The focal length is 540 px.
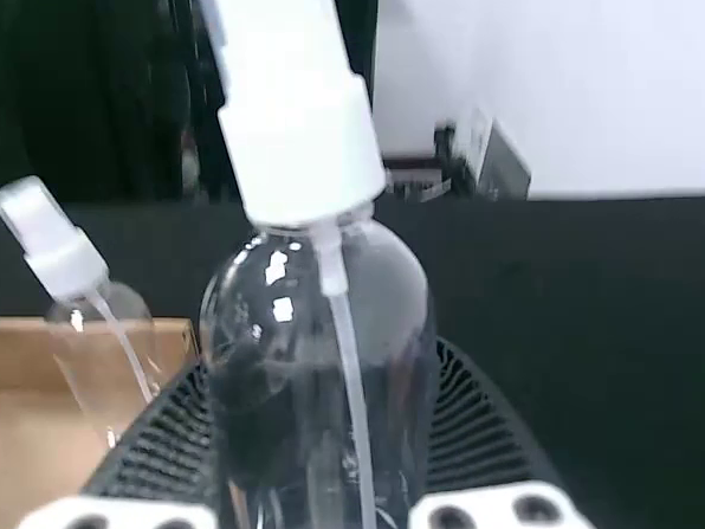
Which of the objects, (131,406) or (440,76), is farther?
(440,76)

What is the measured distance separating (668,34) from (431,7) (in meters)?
0.746

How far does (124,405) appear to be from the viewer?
8.89 inches

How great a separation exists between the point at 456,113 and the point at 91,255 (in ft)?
4.654

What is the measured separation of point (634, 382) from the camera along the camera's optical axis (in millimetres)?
293

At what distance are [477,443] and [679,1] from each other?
2.547 feet

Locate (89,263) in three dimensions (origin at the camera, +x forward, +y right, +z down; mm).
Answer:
(203, -99, 0)

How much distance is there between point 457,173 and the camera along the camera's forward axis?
1505mm

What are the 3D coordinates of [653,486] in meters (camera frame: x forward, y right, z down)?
(0.252, 0.140, 0.103)

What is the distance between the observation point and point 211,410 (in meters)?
0.102

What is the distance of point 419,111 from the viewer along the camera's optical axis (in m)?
1.515

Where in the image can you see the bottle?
[315,367]

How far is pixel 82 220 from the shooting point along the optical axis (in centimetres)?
38.4

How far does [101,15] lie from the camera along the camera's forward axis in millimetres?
662

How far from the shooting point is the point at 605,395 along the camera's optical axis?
286 mm

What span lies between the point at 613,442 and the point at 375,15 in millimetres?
1299

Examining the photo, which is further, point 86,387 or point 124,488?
point 86,387

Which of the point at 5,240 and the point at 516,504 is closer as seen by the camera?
the point at 516,504
